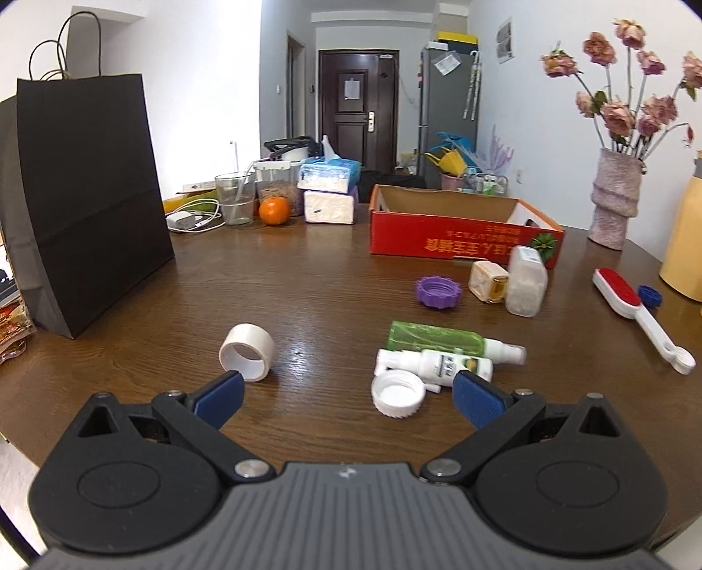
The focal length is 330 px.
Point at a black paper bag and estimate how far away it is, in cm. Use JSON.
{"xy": [88, 197], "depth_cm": 31.2}
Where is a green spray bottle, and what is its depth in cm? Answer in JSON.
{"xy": [452, 344], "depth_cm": 27.9}
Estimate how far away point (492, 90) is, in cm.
220.5
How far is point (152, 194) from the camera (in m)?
0.44
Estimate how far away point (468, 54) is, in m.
2.42
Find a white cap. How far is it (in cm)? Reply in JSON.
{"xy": [398, 393], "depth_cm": 24.6}
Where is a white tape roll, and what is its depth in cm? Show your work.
Location: (247, 358)
Endpoints: (224, 338), (271, 364)
Span in the image = sqrt((271 - 224)**2 + (364 - 338)**2) = 54 px
Real span ~ 4.5 cm
Depth = focal length * real span / span in the image = 330 * 4.5 / 54 = 27.5 cm
